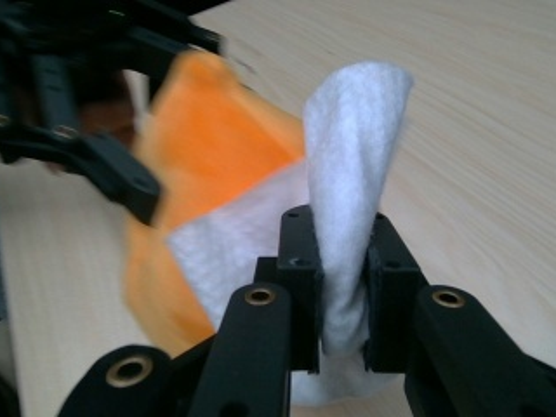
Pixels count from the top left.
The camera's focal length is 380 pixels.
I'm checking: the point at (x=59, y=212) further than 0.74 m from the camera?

No.

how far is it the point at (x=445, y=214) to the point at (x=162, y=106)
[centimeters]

The vector from the point at (x=445, y=214) to the point at (x=162, y=106) has a length of 18.4 cm.

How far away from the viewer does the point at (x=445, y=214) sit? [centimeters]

Looking through the camera, the point at (x=445, y=214) is about 24.0 cm away.

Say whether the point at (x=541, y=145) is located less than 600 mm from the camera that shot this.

Yes.

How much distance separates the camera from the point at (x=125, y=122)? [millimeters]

Along the camera's viewing axis, the point at (x=125, y=122) is 217 mm out.

